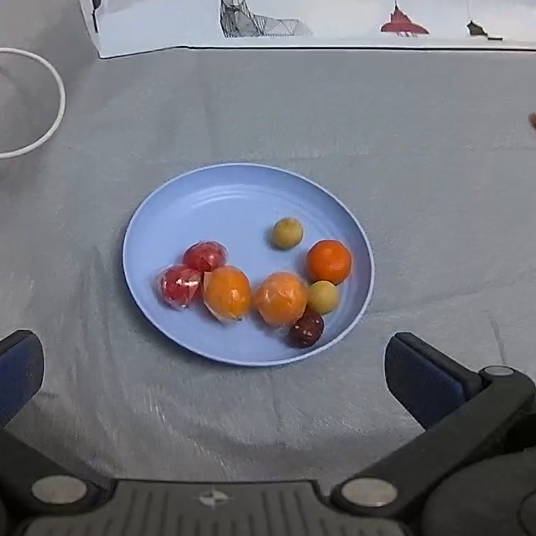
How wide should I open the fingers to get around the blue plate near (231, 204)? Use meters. Roughly 0.200 meters.
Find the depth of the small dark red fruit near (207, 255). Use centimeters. Roughly 40.4 centimeters.
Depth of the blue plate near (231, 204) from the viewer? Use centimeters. Roughly 46.9 centimeters.
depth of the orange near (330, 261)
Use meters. Roughly 0.411 meters.
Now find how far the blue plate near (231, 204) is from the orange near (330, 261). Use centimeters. Roughly 10.7 centimeters.
